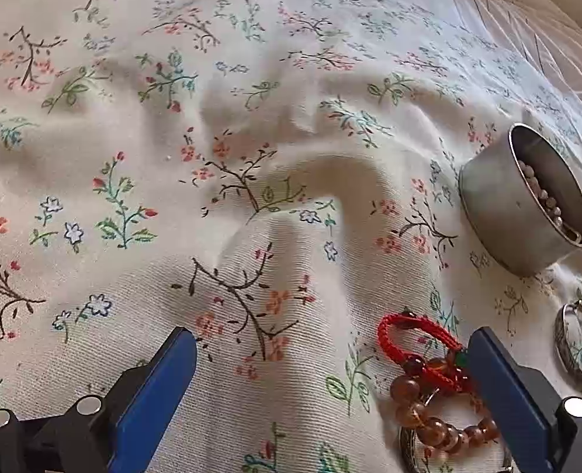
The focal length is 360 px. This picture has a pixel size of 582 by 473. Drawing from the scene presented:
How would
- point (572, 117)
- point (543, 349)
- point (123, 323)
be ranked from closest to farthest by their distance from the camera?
point (123, 323)
point (543, 349)
point (572, 117)

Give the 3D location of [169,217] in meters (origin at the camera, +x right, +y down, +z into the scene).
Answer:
(-0.059, -0.009, 0.168)

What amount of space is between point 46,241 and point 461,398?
0.19 metres

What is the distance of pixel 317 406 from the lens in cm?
10.3

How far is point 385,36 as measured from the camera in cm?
31.2

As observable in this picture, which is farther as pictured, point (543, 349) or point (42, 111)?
point (543, 349)

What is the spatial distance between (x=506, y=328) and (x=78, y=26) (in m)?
0.33

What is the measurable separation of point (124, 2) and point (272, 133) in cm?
18.4

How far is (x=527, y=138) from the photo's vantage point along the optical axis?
0.22 meters

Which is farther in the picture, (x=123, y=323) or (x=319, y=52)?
(x=319, y=52)

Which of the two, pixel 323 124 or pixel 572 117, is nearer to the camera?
pixel 323 124

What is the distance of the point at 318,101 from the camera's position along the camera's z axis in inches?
8.29

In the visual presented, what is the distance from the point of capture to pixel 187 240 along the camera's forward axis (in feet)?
0.51

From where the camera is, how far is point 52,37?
0.17 m

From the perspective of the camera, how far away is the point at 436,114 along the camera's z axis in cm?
23.8

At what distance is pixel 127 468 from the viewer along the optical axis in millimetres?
62

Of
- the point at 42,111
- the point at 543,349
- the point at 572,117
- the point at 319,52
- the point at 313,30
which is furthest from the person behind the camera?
the point at 572,117

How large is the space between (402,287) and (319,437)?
0.08 m

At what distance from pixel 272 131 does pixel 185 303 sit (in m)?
0.12

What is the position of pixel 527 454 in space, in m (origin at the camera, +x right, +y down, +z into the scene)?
(0.053, 0.052, 0.059)

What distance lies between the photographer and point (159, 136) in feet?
0.60

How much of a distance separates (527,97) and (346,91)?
0.31 metres

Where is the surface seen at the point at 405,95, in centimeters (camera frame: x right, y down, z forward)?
(7.9, -10.0, 23.2)
